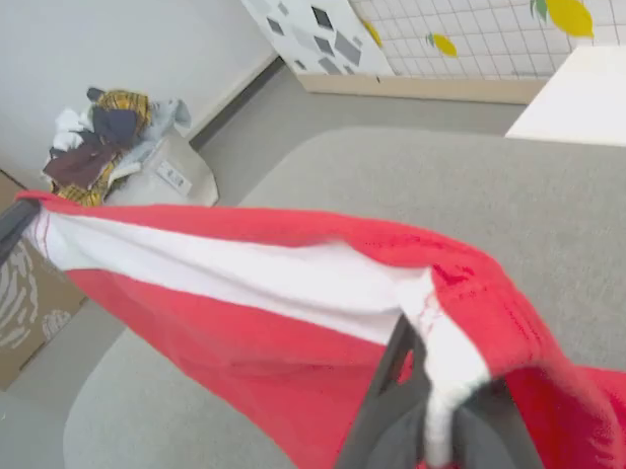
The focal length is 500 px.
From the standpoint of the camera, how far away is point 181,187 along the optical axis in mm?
1499

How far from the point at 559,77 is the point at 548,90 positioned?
0.04 metres

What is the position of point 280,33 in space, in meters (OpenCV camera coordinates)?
(-0.083, -0.561, 1.492)

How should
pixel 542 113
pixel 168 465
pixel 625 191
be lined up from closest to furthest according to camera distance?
pixel 625 191, pixel 168 465, pixel 542 113

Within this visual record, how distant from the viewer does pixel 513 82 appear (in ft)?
3.15

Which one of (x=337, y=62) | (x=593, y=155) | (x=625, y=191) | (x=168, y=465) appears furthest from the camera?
(x=337, y=62)

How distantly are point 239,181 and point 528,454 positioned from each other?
4.983 ft

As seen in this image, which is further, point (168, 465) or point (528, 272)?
point (168, 465)

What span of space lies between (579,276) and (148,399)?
1.364 ft

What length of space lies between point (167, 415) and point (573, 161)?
1.347 ft

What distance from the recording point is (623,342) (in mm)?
242

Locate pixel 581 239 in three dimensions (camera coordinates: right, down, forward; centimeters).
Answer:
(17.5, 0.2, 30.4)

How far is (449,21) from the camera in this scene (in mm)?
974

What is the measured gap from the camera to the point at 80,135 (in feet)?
4.51

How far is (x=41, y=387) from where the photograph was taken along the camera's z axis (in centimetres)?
148.2

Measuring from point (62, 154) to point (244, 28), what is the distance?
2.764ft

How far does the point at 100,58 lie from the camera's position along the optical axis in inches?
68.77

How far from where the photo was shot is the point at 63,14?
5.473ft

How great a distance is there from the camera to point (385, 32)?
1151mm

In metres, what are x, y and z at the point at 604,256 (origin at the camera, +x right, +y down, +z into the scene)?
(0.180, 0.013, 0.285)

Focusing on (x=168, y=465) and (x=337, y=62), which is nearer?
(x=168, y=465)

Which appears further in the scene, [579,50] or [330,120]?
[330,120]
